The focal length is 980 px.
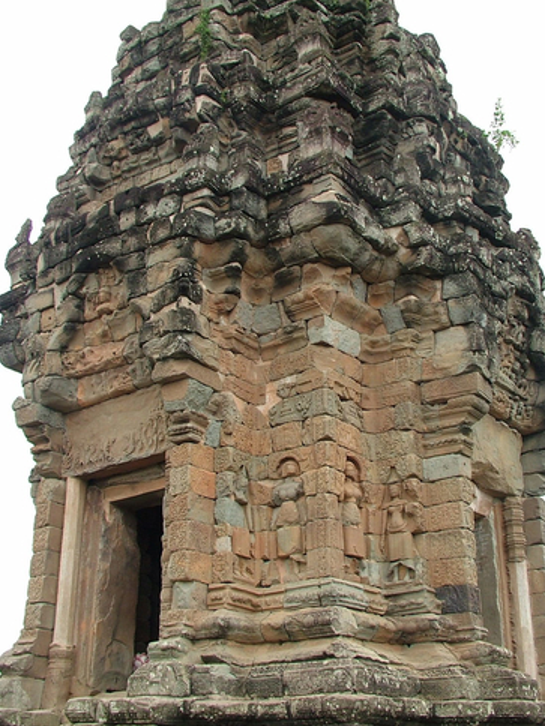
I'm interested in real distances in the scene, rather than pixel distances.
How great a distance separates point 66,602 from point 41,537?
70 cm

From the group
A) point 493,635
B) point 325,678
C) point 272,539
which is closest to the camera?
point 325,678

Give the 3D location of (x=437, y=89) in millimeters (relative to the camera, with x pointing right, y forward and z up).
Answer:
(2009, 11808, 3335)

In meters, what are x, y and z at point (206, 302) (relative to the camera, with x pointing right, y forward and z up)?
(-0.62, 9.12, 0.57)

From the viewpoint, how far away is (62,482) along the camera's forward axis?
1011 cm

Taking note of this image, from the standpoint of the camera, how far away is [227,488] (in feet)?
28.3

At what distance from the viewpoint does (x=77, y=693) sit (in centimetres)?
928

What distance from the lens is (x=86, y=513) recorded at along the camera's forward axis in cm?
1002

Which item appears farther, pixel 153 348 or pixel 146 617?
pixel 146 617

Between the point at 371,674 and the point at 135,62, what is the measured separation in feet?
25.5

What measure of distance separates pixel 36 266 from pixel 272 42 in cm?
373

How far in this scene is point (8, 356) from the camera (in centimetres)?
1098

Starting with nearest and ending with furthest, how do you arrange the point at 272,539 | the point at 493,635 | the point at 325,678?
1. the point at 325,678
2. the point at 272,539
3. the point at 493,635

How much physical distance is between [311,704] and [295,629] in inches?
37.7

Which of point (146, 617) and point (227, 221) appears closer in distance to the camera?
point (227, 221)

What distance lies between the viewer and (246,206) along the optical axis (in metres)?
9.36

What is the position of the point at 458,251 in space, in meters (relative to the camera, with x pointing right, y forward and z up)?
(1.86, 9.72, 1.12)

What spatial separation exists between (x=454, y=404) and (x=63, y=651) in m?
4.40

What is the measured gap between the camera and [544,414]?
11.1 m

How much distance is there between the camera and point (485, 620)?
10.4 metres

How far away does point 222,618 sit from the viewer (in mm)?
7979

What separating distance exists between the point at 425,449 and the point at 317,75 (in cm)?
406
